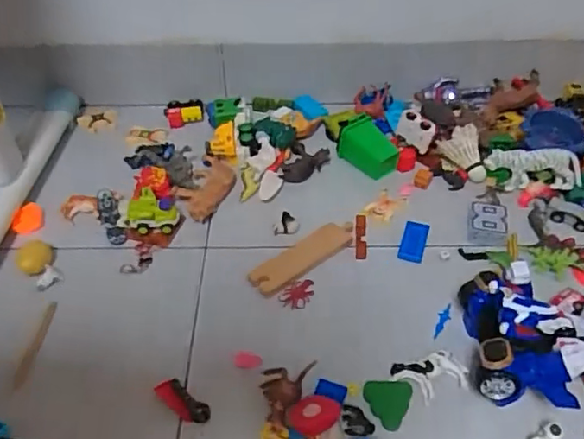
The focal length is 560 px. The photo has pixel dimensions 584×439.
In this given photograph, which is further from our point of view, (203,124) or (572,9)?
(572,9)

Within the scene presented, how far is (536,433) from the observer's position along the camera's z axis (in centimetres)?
54.9

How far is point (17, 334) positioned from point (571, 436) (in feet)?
2.013

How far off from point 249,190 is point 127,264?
0.203 meters

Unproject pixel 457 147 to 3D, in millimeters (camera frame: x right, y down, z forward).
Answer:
(248, -108, 840)

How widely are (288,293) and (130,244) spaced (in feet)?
0.756

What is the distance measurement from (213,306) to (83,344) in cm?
15.5

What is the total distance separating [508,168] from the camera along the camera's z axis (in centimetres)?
81.0

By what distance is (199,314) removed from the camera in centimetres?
67.3

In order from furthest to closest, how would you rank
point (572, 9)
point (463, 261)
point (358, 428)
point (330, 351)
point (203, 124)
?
point (572, 9)
point (203, 124)
point (463, 261)
point (330, 351)
point (358, 428)

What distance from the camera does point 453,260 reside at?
2.380 feet

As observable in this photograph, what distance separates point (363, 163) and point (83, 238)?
414 mm

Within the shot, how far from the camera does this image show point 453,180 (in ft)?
2.732

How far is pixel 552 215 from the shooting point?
77.4cm

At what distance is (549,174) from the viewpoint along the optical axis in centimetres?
80.2

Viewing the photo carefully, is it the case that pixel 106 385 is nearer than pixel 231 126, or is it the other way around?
pixel 106 385

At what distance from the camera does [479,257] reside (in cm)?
72.4

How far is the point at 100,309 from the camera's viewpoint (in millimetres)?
681

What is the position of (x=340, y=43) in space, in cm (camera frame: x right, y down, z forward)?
(8.0, -28.6, 91.3)

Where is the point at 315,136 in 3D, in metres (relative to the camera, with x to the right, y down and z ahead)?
(0.039, -0.136, 0.924)

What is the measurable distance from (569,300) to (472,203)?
0.192 metres

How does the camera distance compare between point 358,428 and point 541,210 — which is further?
point 541,210

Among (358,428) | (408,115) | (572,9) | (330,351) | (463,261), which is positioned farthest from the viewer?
(572,9)
